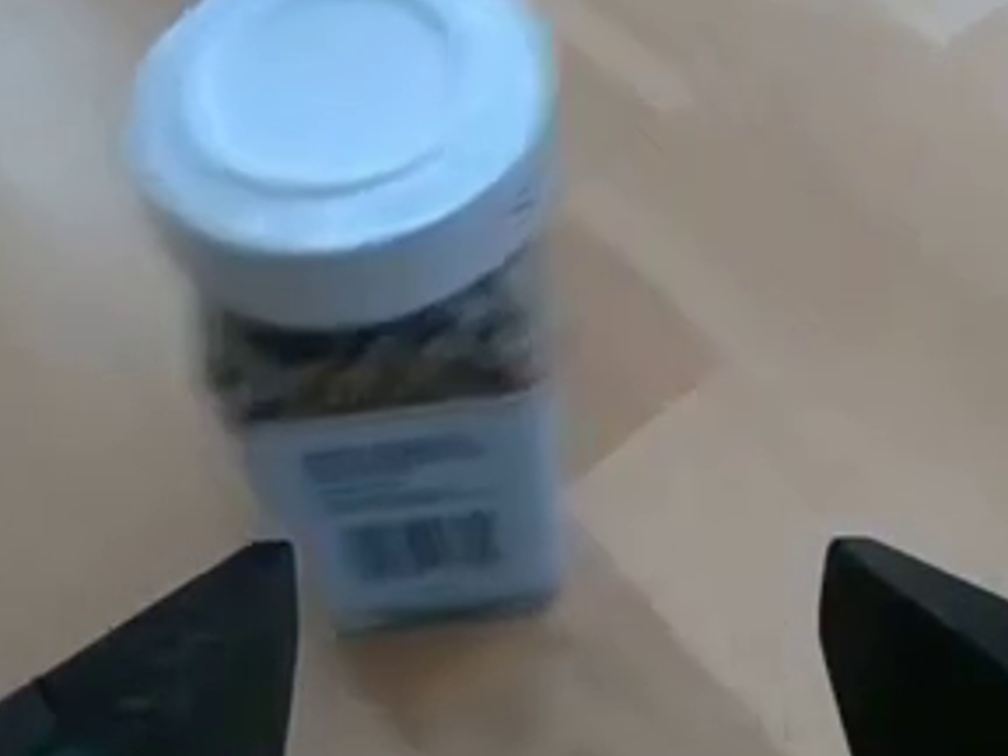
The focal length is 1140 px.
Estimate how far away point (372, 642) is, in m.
0.204
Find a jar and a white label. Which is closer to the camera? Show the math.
Jar: pixel (344, 127), depth ≈ 12.0 cm
White label: pixel (404, 491), depth ≈ 15.6 cm
Compare the depths: 12.0 < 15.6
Answer: jar
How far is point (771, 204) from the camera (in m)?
0.246
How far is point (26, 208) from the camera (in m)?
0.267
